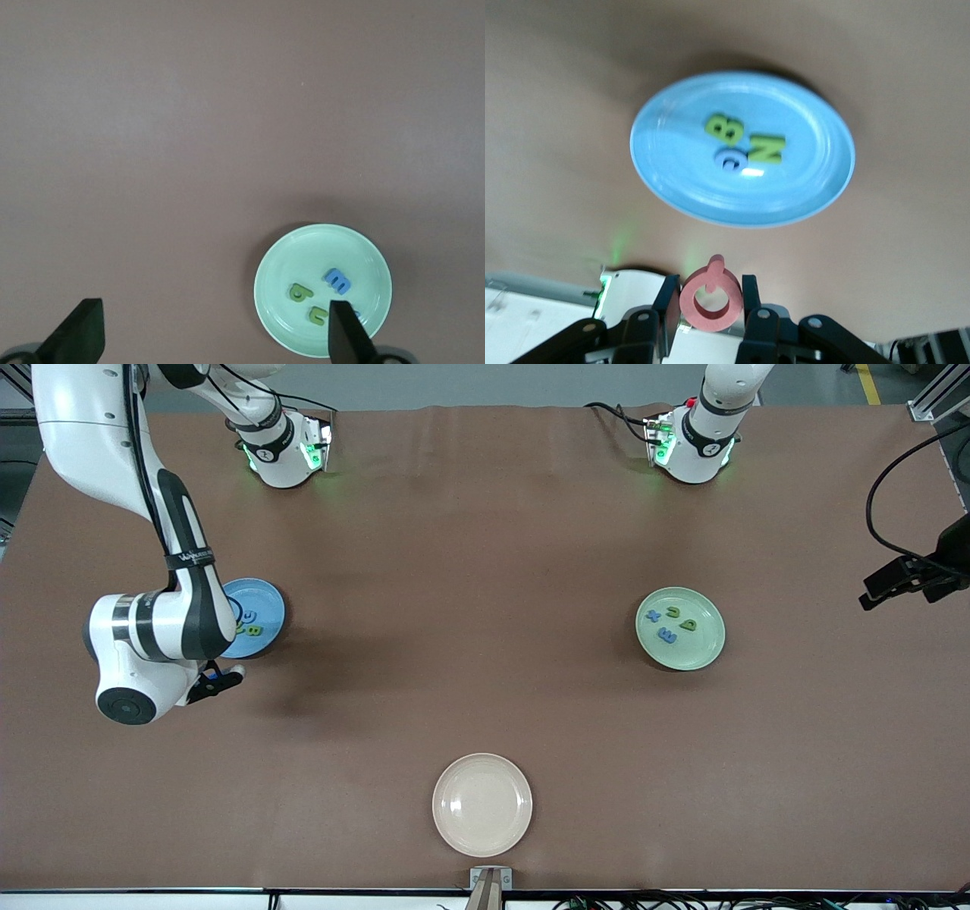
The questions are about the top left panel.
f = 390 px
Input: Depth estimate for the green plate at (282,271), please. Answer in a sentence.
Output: The image puts the green plate at (282,271) at a depth of 581 millimetres.
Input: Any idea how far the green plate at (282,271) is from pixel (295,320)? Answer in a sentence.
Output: Measured in 3D, the distance from the green plate at (282,271) to pixel (295,320) is 80 millimetres.
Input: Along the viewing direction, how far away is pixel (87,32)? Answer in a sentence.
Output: Pixel (87,32) has a depth from the camera of 557 millimetres.
